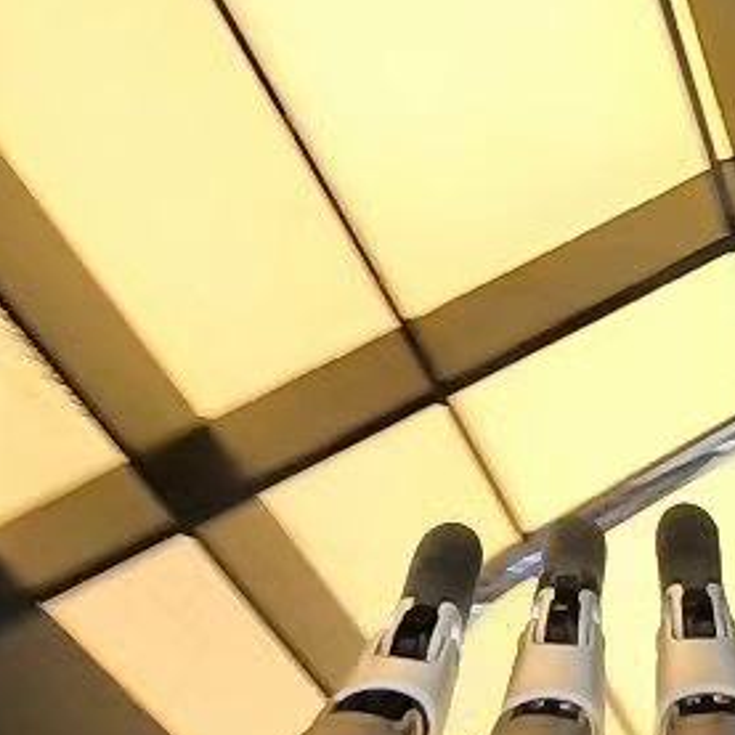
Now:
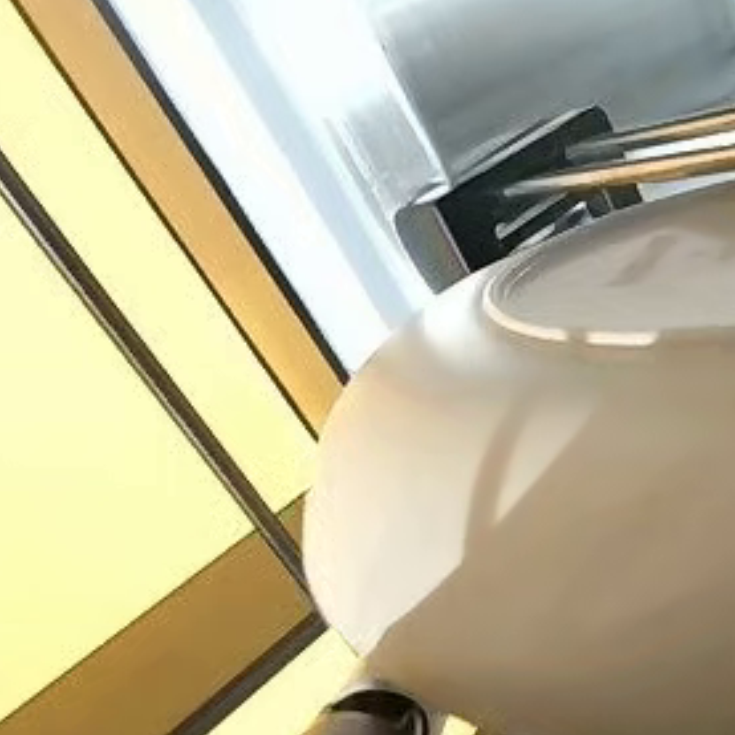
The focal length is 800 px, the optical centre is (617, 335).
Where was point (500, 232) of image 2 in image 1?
out of view
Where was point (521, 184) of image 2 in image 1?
out of view
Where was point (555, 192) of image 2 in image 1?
out of view
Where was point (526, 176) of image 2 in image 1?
out of view
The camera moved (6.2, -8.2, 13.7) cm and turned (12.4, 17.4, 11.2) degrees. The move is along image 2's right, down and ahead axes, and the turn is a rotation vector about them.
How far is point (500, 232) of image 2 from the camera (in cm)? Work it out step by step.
In image 1: out of view, so can't triangulate
Depth by eye ≈ 29.3 cm
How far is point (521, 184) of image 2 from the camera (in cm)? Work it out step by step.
In image 1: out of view, so can't triangulate
Depth by eye ≈ 28.9 cm
